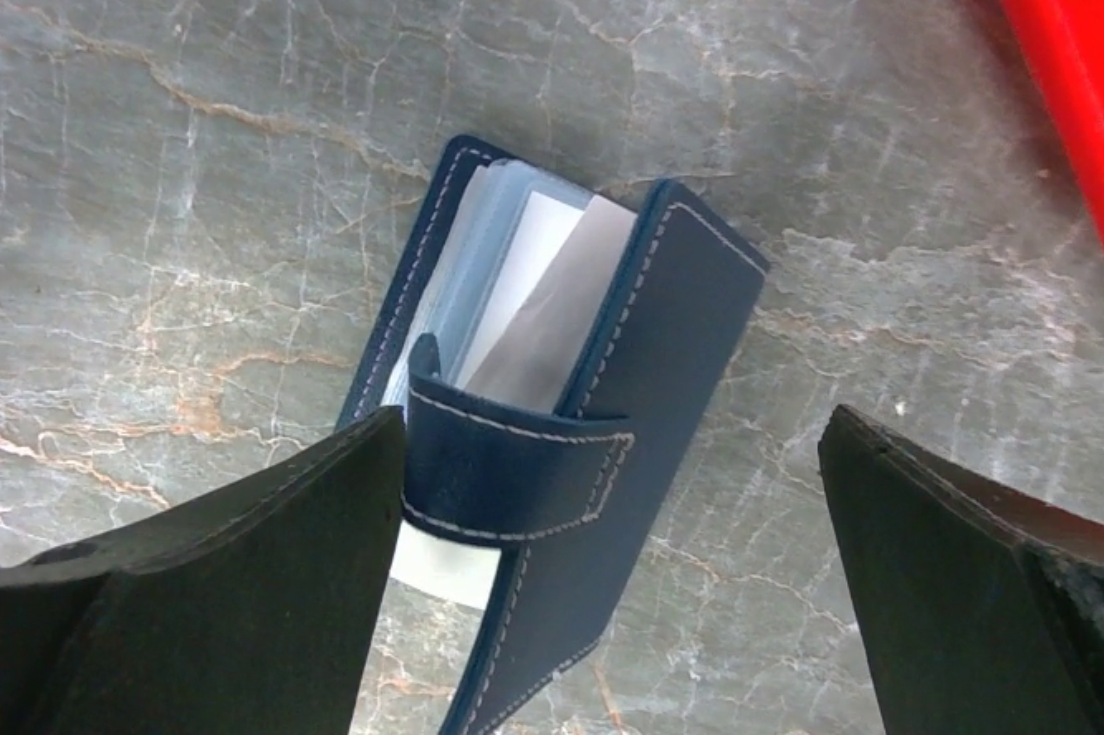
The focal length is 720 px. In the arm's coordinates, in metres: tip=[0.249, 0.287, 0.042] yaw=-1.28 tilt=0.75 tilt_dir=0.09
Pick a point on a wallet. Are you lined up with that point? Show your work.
Wallet: at (570, 303)
Where the gripper would land if it went straight down: (590, 384)
Offset right in the image ~ -0.008 m
Offset up in the image ~ 0.024 m
Image right, in the arm's axes = (cos(yaw), sin(yaw)) = (cos(-1.28), sin(-1.28)) = (0.287, -0.958)
Image up, in the arm's axes = (-sin(yaw), cos(yaw)) = (0.958, 0.287)
Move = offset right * image right + offset up * image up = -0.008 * (0.287, -0.958) + 0.024 * (0.958, 0.287) = (0.021, 0.015) m
New position = tip + move = (0.249, 0.287) + (0.021, 0.015) = (0.270, 0.302) m
Length of the move = sqrt(0.021**2 + 0.015**2) = 0.026 m
Lined up (within 0.02 m)? 0.026 >= 0.02, so no
